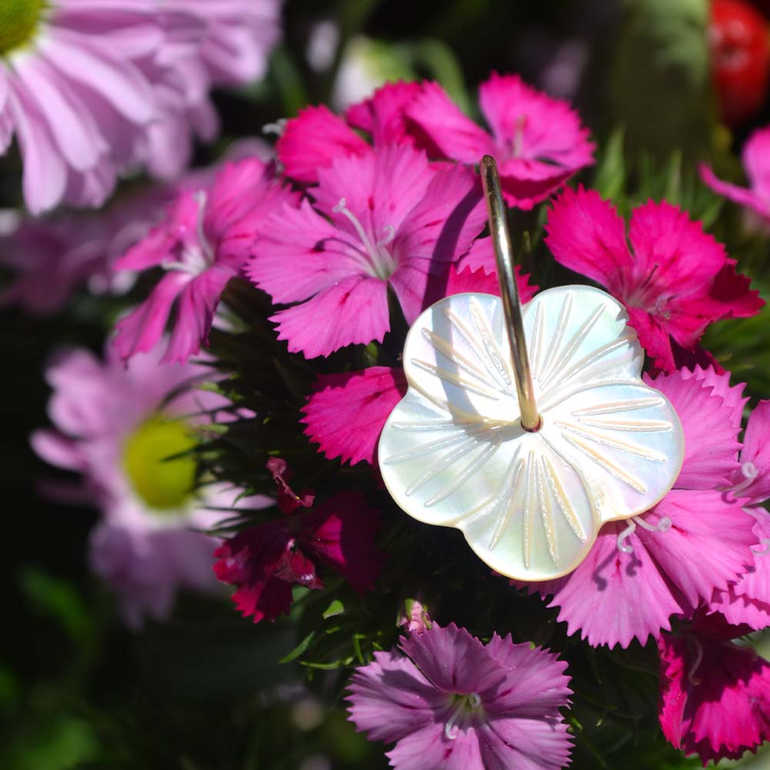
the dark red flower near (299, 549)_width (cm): 2
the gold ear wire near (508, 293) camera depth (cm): 16
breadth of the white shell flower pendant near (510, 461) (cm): 3
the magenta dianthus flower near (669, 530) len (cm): 3
